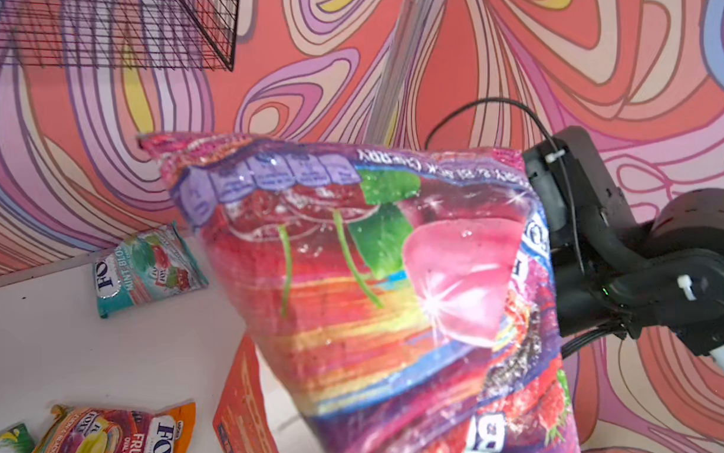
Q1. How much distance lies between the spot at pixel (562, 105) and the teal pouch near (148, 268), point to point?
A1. 67.3 centimetres

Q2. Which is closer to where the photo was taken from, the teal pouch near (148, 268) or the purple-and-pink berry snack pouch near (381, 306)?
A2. the purple-and-pink berry snack pouch

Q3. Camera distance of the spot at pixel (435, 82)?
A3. 77.2 centimetres

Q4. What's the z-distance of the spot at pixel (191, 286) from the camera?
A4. 66.2 centimetres

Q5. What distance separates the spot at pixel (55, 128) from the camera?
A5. 56.6 centimetres

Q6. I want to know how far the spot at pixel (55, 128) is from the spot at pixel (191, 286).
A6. 26.8 centimetres

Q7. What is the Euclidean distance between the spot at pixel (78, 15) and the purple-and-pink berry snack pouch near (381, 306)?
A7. 60.7 centimetres

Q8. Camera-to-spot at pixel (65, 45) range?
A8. 52.3 centimetres

